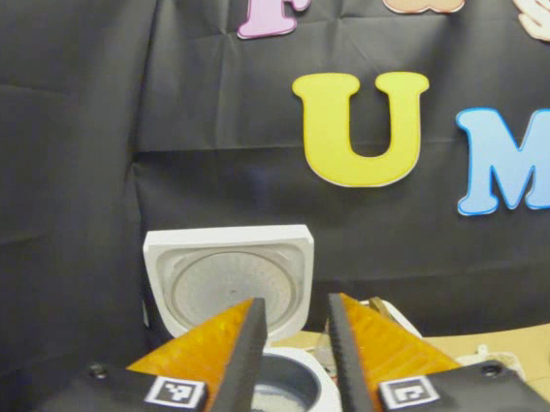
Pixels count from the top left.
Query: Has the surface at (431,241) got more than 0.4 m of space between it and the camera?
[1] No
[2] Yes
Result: 2
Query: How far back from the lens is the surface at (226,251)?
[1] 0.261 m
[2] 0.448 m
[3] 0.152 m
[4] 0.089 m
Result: 2
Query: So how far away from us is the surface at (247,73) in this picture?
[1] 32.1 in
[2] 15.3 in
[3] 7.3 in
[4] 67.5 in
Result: 1
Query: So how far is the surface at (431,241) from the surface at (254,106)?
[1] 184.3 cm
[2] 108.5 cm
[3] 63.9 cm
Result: 3
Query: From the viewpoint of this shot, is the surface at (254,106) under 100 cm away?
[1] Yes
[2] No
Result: 1
